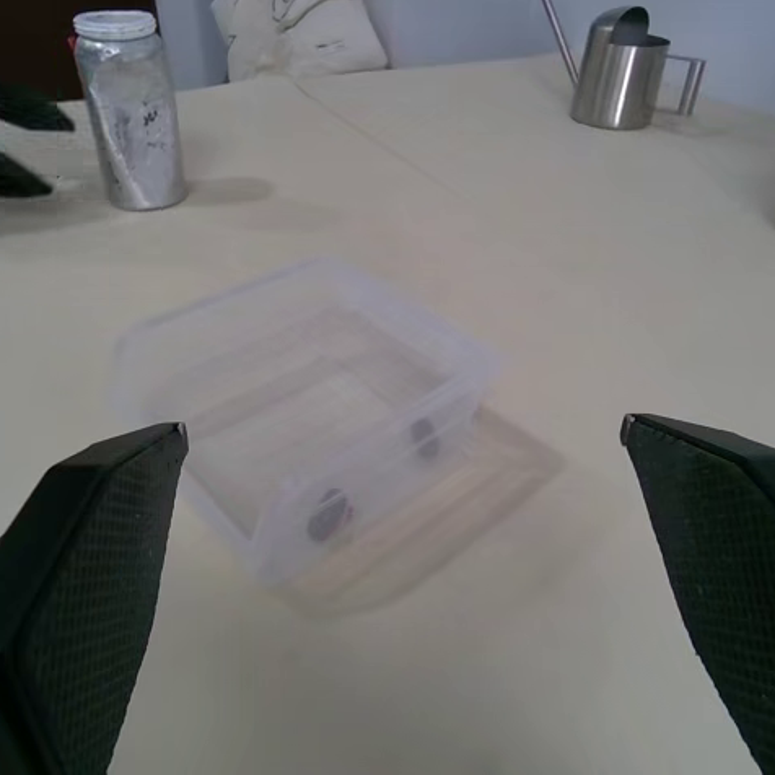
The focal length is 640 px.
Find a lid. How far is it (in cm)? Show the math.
Pixel: (111, 25)
Endpoints: (74, 25), (155, 25)
Size in pixels = 155 - 74 = 81 px
True size ≈ 4.6 cm
Depth = focal length · true size / size in pixels = 640 · 4.6 / 81 = 36.3 cm
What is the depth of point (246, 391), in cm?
27.9
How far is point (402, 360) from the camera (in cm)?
30.0
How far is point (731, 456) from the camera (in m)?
0.077
